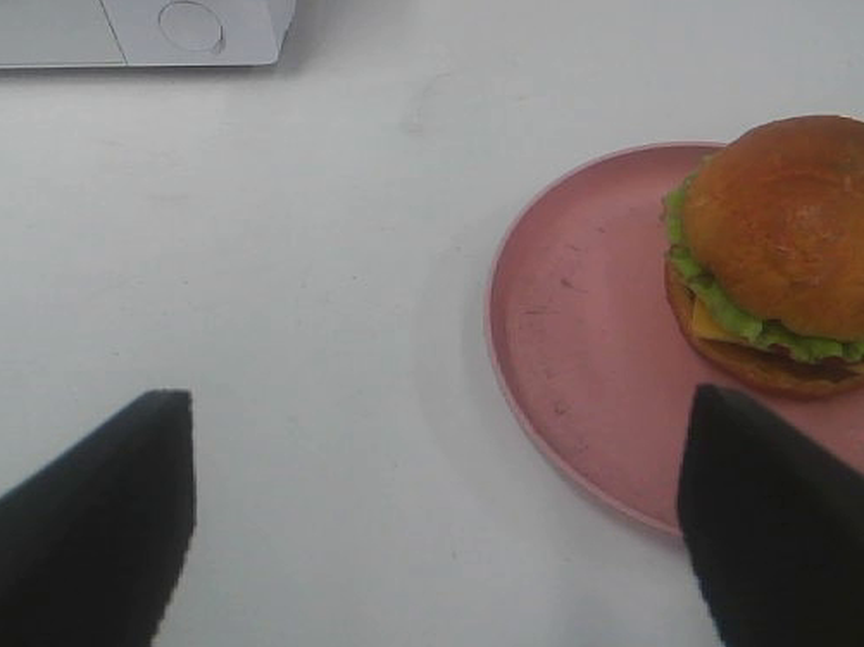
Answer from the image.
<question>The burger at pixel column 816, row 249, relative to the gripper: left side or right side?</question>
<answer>right</answer>
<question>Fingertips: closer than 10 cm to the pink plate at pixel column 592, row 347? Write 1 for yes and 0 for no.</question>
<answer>0</answer>
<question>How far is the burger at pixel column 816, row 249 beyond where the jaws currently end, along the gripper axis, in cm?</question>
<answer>18.3 cm</answer>
